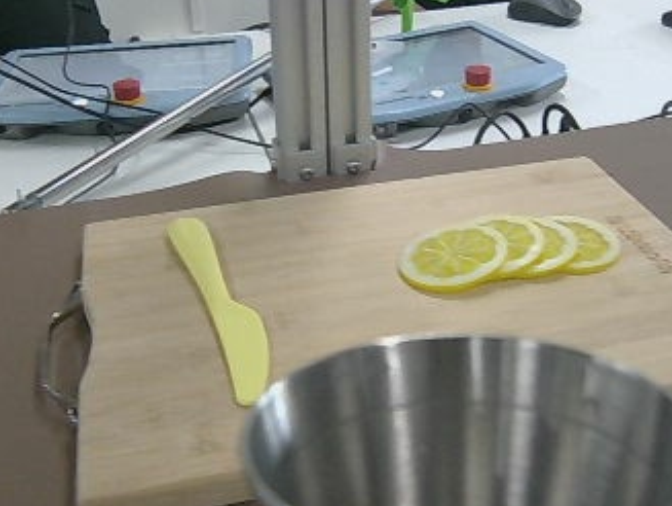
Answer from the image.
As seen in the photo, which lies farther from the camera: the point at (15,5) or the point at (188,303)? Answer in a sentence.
Seen from the camera, of the point at (15,5) and the point at (188,303) the further one is the point at (15,5).
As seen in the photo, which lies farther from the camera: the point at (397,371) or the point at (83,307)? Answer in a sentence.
Seen from the camera, of the point at (397,371) and the point at (83,307) the further one is the point at (83,307).
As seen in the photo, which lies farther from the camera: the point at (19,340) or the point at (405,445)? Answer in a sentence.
Seen from the camera, of the point at (19,340) and the point at (405,445) the further one is the point at (19,340).
